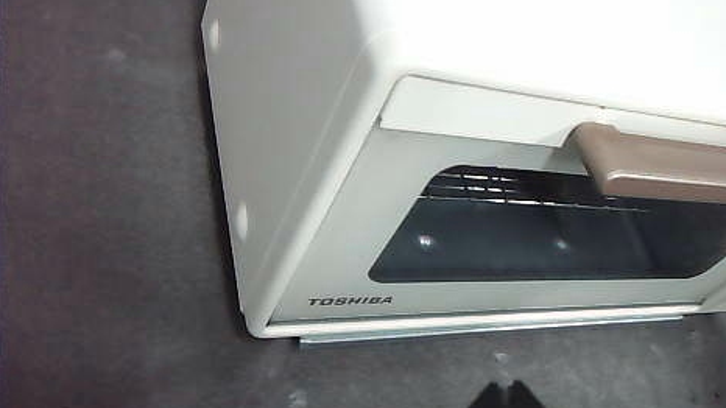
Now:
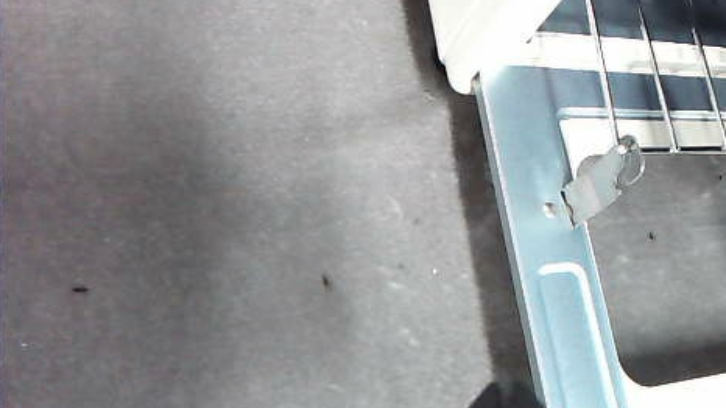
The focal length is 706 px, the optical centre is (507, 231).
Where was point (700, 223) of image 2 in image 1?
out of view
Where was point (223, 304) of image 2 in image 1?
out of view
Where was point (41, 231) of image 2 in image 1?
out of view
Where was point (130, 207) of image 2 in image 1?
out of view
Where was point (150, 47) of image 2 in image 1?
out of view
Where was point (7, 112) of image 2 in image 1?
out of view
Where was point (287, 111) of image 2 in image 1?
[107, 367]
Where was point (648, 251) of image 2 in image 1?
out of view
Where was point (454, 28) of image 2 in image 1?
[248, 291]
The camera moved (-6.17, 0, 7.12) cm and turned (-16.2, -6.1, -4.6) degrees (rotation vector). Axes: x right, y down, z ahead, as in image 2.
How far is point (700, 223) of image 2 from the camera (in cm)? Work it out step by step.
Match in image 1: out of view, so can't triangulate
Estimated depth ≈ 34.0 cm
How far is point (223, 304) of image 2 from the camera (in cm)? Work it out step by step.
Match in image 1: out of view, so can't triangulate
Estimated depth ≈ 23.6 cm
